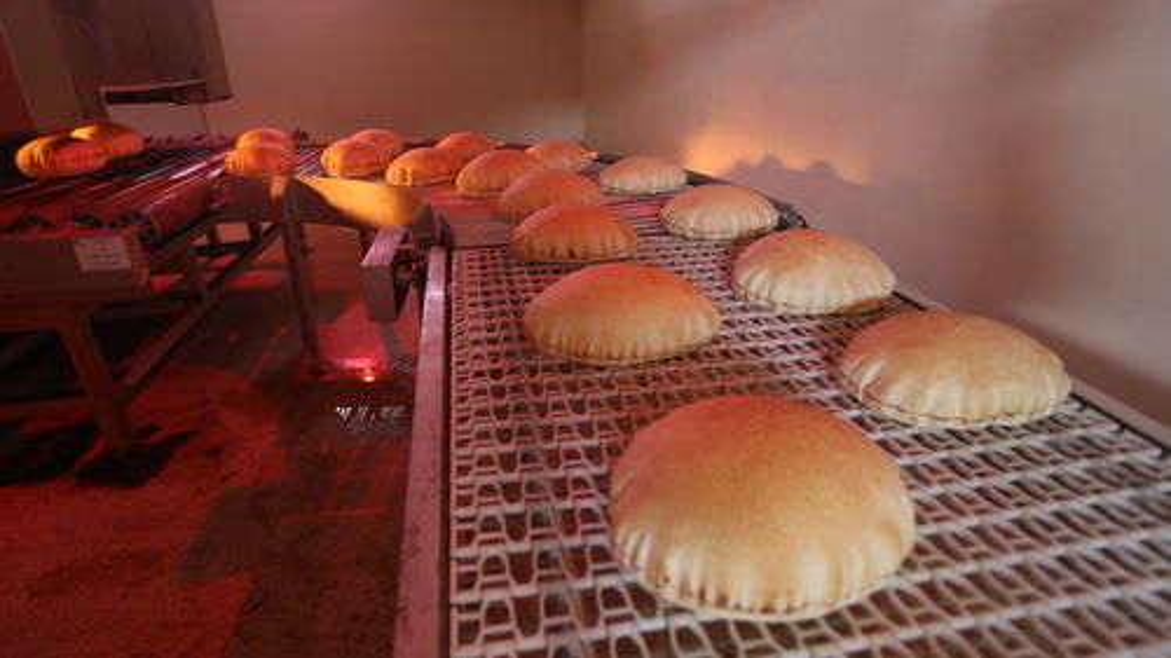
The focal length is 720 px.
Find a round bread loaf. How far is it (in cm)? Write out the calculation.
Position in the image: (757, 509)
Opposite edges: (610, 495), (914, 525)
Apparent size = sqrt((914 - 610)^2 + (525 - 495)^2) = 305 px
Physical size ≈ 18.0 cm
Depth = focal length * physical size / apparent size = 720 * 18.0 / 305 = 42.5 cm
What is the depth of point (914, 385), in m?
0.503
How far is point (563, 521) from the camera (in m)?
0.444
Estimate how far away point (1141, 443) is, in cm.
47.7
